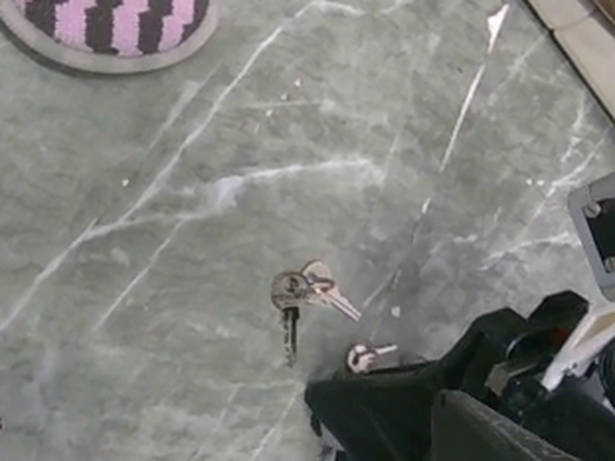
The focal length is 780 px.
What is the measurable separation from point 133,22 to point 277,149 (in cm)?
9.2

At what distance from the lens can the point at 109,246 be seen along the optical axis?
11.88 inches

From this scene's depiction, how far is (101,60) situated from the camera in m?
0.281

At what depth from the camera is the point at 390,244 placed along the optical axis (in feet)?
1.302

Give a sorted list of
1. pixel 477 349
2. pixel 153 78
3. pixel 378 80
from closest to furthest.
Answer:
pixel 477 349 → pixel 153 78 → pixel 378 80

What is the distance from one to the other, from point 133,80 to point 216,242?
0.247 feet

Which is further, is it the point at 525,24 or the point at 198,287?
the point at 525,24

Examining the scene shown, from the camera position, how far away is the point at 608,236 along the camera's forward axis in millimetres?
260

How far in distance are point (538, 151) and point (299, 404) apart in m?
0.210

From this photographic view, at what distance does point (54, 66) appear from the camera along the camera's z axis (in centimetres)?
28.3

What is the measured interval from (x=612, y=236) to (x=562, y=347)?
4.4cm

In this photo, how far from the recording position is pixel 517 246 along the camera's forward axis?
460 millimetres

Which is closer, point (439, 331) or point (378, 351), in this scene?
point (378, 351)

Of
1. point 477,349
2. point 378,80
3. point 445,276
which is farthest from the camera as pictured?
point 445,276

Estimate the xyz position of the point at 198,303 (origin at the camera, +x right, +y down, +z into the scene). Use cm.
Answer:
(-4.7, 3.2, 32.9)

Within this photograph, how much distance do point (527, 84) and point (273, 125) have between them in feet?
0.579

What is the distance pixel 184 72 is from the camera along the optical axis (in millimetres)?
317

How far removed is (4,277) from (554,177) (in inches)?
12.93

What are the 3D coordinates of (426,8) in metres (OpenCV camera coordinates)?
(0.057, -0.108, 0.399)

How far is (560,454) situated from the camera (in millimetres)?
110

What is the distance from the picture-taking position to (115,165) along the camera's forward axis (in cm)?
30.1

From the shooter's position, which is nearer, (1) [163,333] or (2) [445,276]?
(1) [163,333]

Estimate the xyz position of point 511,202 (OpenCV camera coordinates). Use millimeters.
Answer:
(115, -15, 453)
